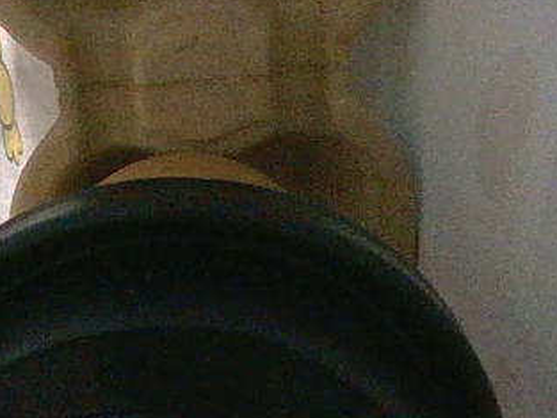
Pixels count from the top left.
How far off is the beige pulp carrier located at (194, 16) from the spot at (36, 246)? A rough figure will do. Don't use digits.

Four inches

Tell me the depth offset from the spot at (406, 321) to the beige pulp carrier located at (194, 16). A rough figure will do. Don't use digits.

Three inches

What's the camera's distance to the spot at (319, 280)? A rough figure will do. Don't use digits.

Three inches

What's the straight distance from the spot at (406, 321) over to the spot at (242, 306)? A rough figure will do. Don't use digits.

One inch

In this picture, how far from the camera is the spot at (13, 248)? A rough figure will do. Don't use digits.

Three inches

